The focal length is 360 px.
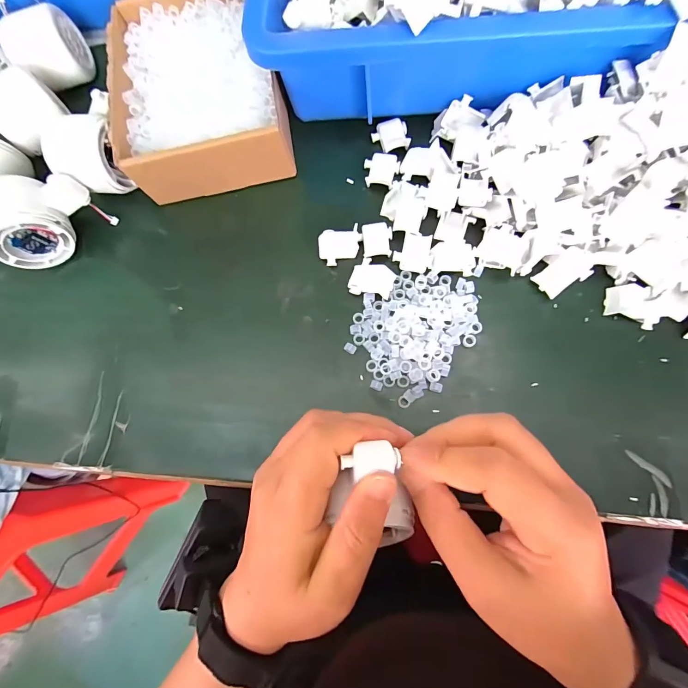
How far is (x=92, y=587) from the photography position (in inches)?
32.57

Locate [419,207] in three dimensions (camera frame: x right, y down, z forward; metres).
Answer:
(0.060, -0.108, 0.284)

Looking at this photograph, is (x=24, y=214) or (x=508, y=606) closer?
(x=508, y=606)

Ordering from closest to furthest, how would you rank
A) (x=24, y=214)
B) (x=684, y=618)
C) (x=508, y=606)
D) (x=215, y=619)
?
(x=508, y=606) → (x=215, y=619) → (x=24, y=214) → (x=684, y=618)

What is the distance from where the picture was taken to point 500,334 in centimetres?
26.6

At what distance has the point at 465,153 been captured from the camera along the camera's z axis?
0.282m

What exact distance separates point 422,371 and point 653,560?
336mm

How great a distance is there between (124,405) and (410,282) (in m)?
0.243

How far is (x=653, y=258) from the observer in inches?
9.68

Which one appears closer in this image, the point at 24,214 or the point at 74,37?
the point at 24,214

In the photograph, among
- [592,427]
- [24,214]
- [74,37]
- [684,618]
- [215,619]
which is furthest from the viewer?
[684,618]

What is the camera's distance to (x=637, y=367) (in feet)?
0.820

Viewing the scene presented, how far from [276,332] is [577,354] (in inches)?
8.78

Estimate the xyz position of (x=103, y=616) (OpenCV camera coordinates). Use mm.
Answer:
(-663, 750, 994)

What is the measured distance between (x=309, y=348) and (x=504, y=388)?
0.477 ft

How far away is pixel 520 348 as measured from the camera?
0.262m

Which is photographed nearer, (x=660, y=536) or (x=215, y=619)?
(x=215, y=619)

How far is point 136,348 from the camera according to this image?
0.958 ft

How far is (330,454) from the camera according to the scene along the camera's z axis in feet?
0.558

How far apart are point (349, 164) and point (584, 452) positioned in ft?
0.936

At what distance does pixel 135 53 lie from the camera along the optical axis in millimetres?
312

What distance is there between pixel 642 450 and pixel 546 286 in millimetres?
123

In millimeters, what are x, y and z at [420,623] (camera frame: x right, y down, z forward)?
(65, 237, 305)
